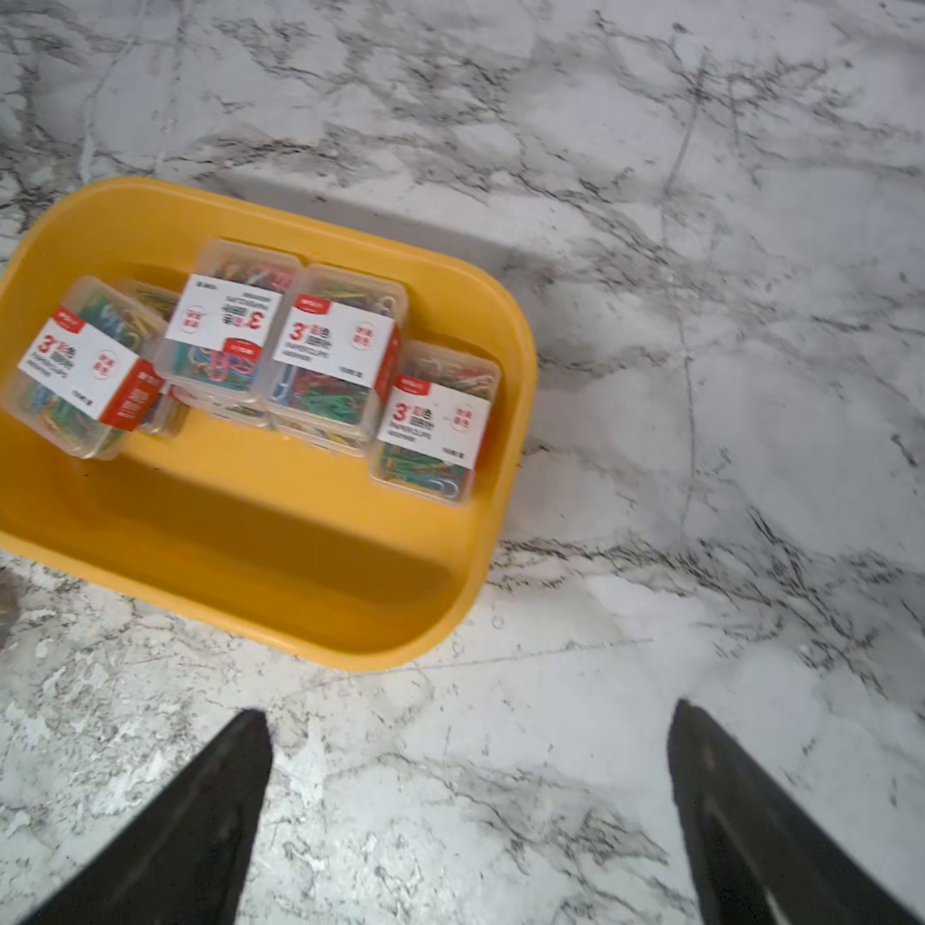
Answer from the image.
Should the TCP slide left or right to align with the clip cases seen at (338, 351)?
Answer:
left
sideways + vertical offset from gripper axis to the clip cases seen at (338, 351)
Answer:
6.2 centimeters to the left; 2.0 centimeters up
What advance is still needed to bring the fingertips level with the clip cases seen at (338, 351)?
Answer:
roughly 16.4 centimeters
